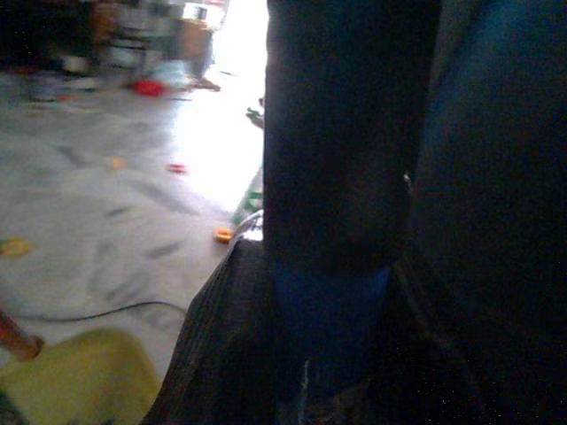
[request] Quick check: how far is the blue pole @ (327, 306) from the spot at pixel (370, 282)? (in centimeters)
[reply] 0.9
[request] Give the depth of the blue pole @ (327, 306) relative to the camera. (in centimeters)
[reply] 6.2
[request] The spot at pixel (312, 368) is how far from the camera? (in centimeters)
[reply] 6.7
[request] Taking 10 centimetres as the threshold, is the spot at pixel (311, 327) beyond it from the camera? (Y/N)
[reply] N.
